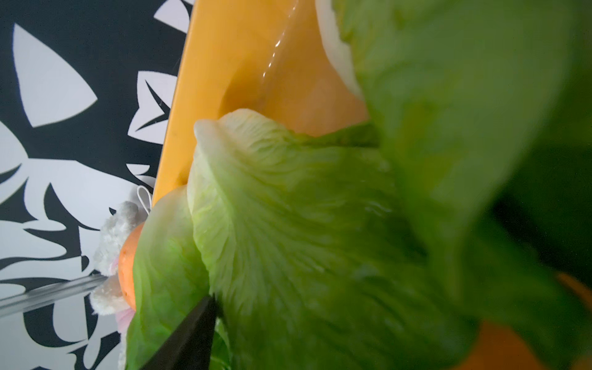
Prompt: ok so pixel 51,13 and pixel 117,307, which one is further away from the camera in this shot
Response: pixel 117,307

Prompt: Give me the depth of pixel 224,96.
Response: 0.178 meters

Prompt: i need the depth for pixel 210,97
Response: 0.173 meters

Prompt: Where along the depth axis is pixel 248,23, counting from the camera?
Response: 0.148 meters

Prompt: How far does the camera sit from pixel 191,128?
Response: 0.184 meters

Prompt: From this vantage point, how far off is pixel 84,128?
Response: 0.275 meters

